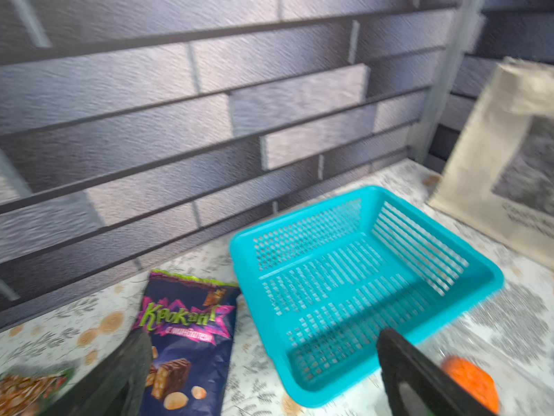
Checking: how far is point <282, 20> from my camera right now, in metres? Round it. 0.41 metres
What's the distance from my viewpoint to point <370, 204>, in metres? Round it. 0.53 metres
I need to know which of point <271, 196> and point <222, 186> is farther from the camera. point <271, 196>
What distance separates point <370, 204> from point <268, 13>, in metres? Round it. 0.40 metres
